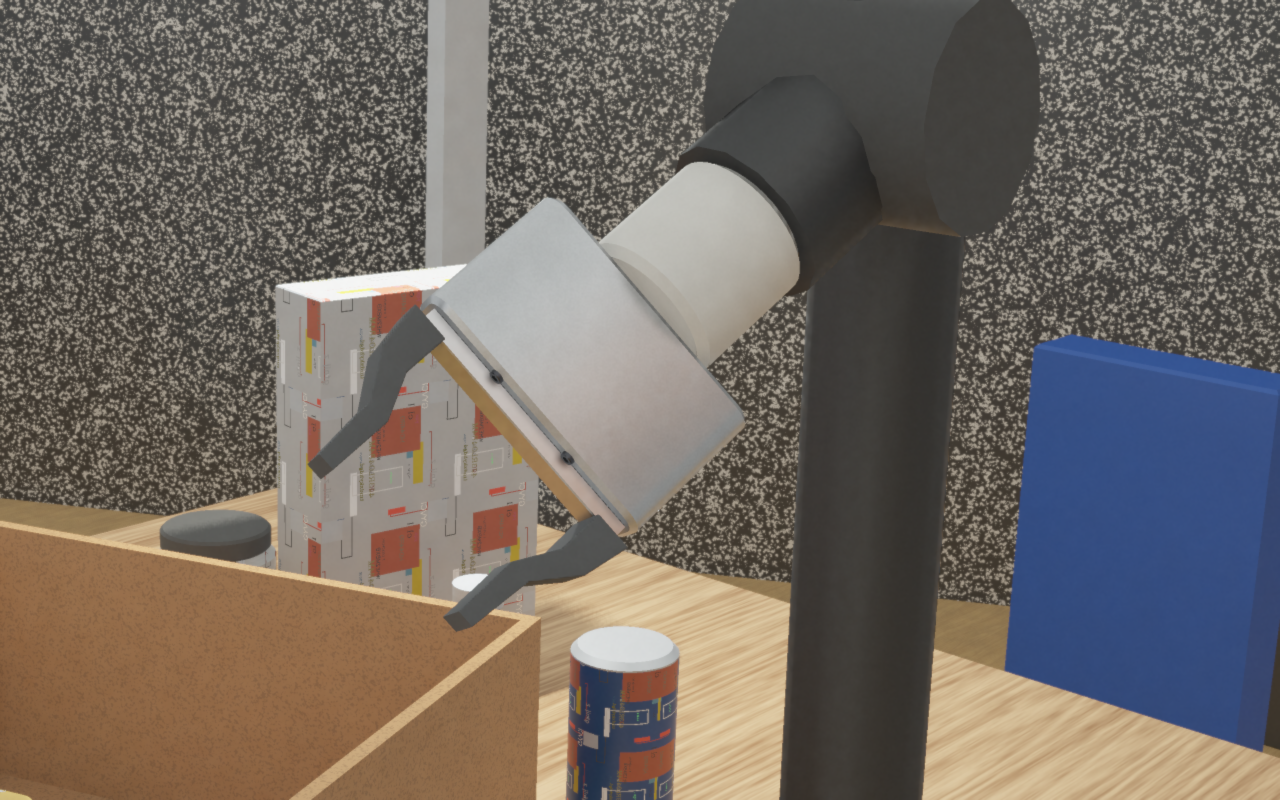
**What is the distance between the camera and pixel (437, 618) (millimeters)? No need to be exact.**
1098

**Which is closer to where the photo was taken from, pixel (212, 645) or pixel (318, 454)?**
pixel (318, 454)

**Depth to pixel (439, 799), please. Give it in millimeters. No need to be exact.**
986

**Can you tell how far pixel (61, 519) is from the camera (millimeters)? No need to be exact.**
4368

